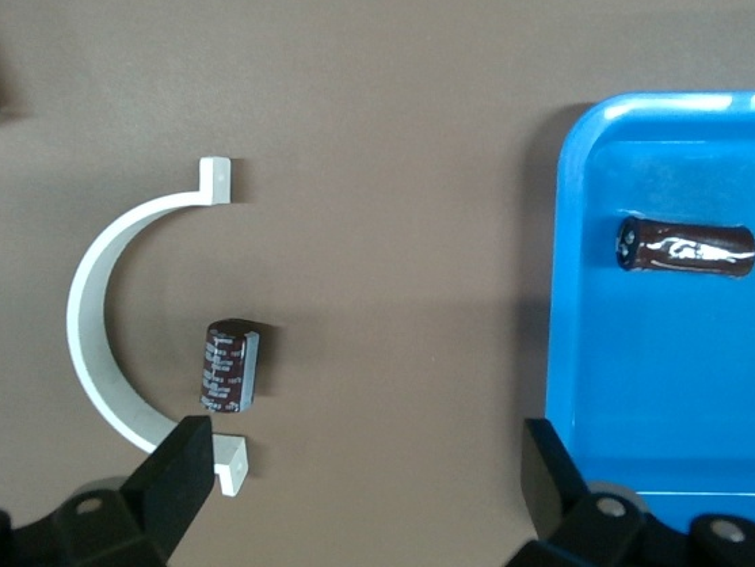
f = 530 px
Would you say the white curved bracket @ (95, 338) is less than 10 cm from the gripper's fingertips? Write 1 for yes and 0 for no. 0
